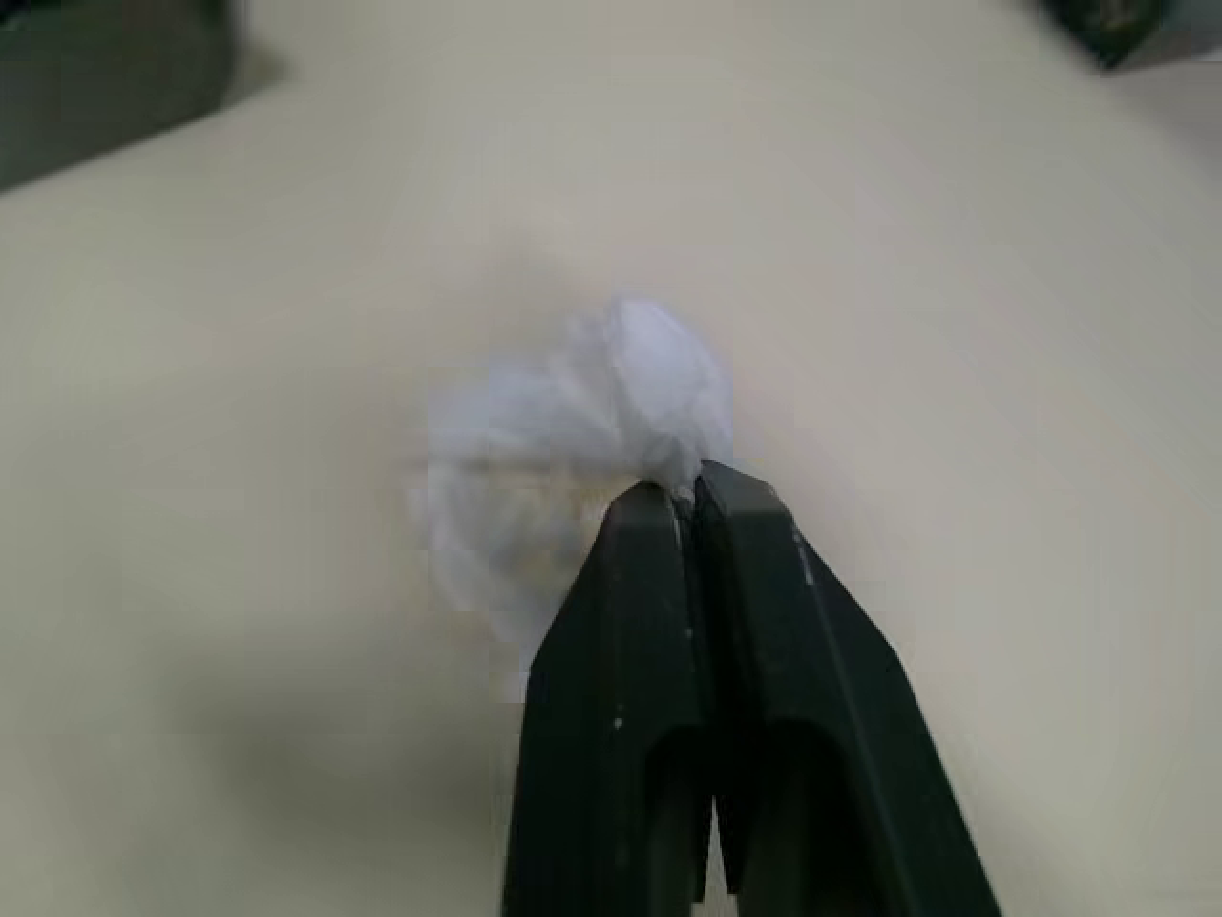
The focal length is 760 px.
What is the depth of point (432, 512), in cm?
10.6
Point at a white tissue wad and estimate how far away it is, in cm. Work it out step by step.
Location: (541, 444)
Edges: (438, 588), (680, 323)
Size in the image = sqrt((680 - 438)^2 + (588 - 323)^2) = 359 px
Actual size ≈ 4.9 cm
Depth = focal length * actual size / size in the image = 760 * 4.9 / 359 = 10.4 cm
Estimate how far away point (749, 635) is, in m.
0.062
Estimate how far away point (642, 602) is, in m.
0.066
